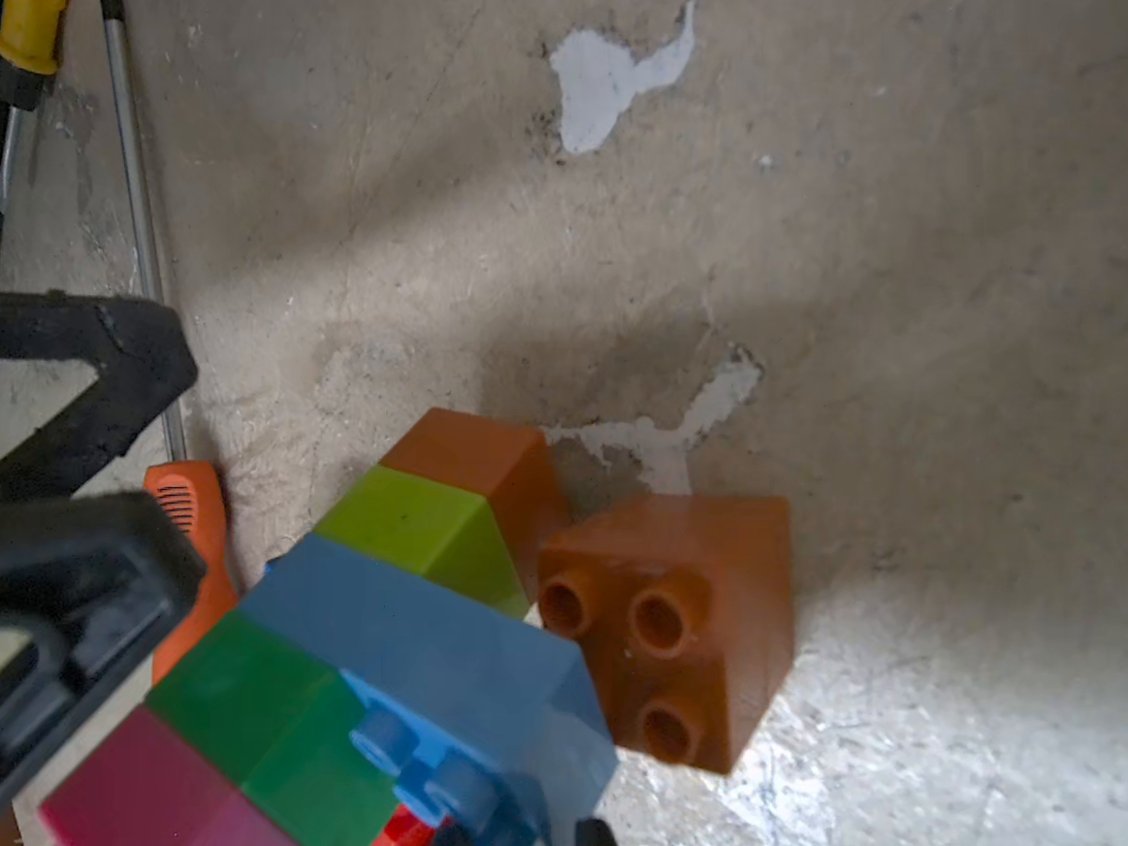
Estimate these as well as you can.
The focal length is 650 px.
Estimate the true distance between the orange-brown brick seen at (666, 579) and the long blue brick seen at (485, 721). I need it in millimeters.
31
Compute the depth of the long blue brick seen at (485, 721) in camera coordinates. I need it in millimeters.
88
Give me the longest visible dimension of the long blue brick seen at (485, 721). I need it in millimeters.
66
Estimate how far from the lens the orange-brown brick seen at (666, 579) is. I need it in millimeters.
92
